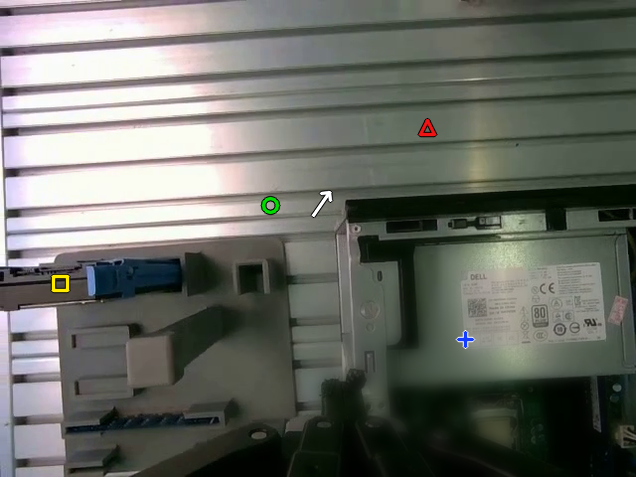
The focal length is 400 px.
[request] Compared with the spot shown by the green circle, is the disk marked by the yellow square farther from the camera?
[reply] no
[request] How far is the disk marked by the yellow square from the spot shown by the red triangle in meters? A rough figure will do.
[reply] 0.32 m
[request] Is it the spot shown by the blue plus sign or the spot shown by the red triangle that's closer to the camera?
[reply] the spot shown by the blue plus sign
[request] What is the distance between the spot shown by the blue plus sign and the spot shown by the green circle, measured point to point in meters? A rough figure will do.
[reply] 0.22 m
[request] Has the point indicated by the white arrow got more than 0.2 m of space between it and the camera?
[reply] yes
